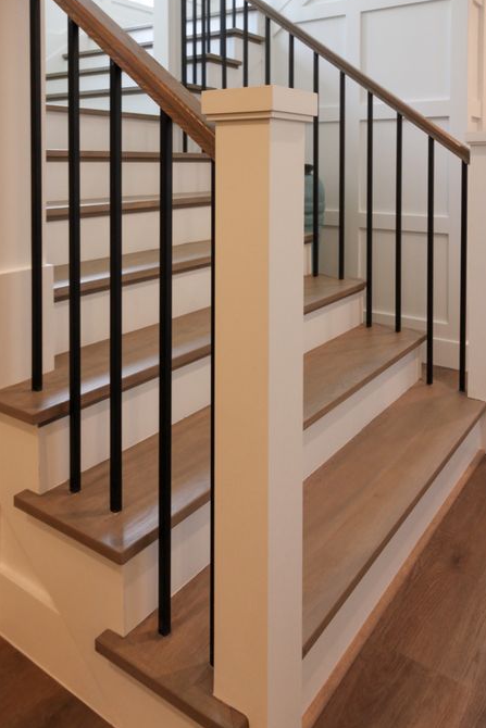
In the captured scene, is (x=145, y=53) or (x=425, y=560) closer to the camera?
(x=145, y=53)

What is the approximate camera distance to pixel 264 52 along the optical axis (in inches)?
144

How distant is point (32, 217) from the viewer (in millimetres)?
1447

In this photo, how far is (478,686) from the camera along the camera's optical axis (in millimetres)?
1421

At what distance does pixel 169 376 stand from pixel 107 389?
0.32 metres

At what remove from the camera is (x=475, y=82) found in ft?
10.5

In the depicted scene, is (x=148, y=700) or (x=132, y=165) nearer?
(x=148, y=700)

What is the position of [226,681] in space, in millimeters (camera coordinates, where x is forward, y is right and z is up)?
(1103, -25, -491)

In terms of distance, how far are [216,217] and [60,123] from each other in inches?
67.2

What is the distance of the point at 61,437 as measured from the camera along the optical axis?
1426 mm

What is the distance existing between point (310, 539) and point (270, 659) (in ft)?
1.83

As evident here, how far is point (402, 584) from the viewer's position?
68.9 inches

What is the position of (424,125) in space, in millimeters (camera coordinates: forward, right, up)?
(2363, 633, 834)

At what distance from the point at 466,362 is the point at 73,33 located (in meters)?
2.20

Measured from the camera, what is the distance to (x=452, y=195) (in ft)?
10.3

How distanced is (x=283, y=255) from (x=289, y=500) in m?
0.36

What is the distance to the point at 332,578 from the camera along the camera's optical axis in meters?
1.45

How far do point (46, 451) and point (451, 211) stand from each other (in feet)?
7.79

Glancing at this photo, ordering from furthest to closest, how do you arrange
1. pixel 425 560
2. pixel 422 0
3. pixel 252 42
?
pixel 252 42 > pixel 422 0 > pixel 425 560

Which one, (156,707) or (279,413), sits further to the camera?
(156,707)

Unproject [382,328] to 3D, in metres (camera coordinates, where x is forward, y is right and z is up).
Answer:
(2.72, 0.55, 0.14)

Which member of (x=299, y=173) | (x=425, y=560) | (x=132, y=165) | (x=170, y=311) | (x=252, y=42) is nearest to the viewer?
(x=299, y=173)

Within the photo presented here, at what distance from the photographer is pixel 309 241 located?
299cm
